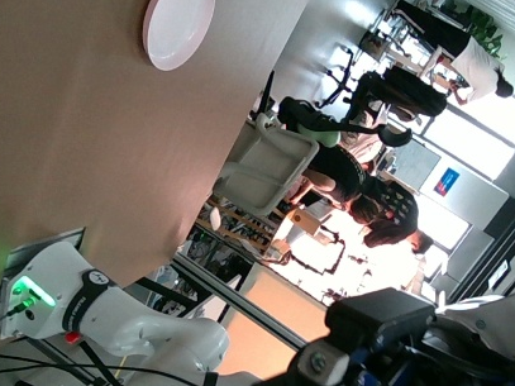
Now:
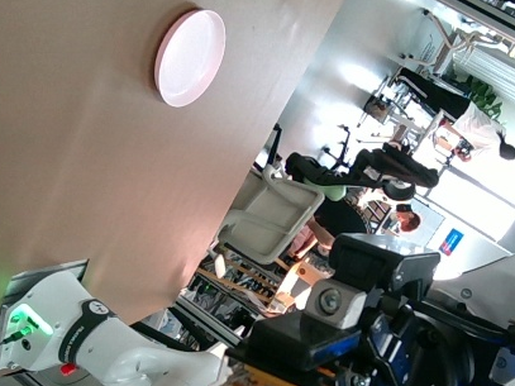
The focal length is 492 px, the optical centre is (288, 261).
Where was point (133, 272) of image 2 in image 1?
[130, 235]
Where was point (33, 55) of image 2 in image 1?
[16, 30]
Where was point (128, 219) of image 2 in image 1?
[122, 185]
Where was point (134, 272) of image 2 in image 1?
[131, 235]
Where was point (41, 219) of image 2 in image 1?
[35, 194]
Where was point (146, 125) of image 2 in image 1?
[136, 91]
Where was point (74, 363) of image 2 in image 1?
[77, 332]
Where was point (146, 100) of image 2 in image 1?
[134, 66]
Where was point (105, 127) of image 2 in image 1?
[95, 97]
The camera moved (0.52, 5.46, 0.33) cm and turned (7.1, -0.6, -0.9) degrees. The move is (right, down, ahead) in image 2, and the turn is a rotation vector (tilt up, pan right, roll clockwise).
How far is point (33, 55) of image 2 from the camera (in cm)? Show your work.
In image 1: (16, 30)
Lens distortion: small
Corrected for the turn = (16, 30) rotated by (-7.1, 0.6, 0.9) degrees = (39, 98)
Parallax in y = 98 - 55 = 43 px
Pixels from centre = 98 - 261 = -163 px
Depth = (focal length * move down - pixels from centre * move ahead) / parallax = (492 * 5.46 - (-163) * 0.33) / 43 = (2686.32 - (-53.79)) / 43 = 2740.11 / 43 = 63.7 cm
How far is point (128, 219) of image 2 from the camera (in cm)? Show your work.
In image 1: (122, 185)
Lens distortion: small
Corrected for the turn = (122, 185) rotated by (-7.1, 0.6, 0.9) degrees = (130, 244)
Parallax in y = 244 - 219 = 25 px
Pixels from centre = 244 - 261 = -17 px
Depth = (focal length * move down - pixels from centre * move ahead) / parallax = (492 * 5.46 - (-17) * 0.33) / 25 = (2686.32 - (-5.61)) / 25 = 2691.93 / 25 = 107.7 cm
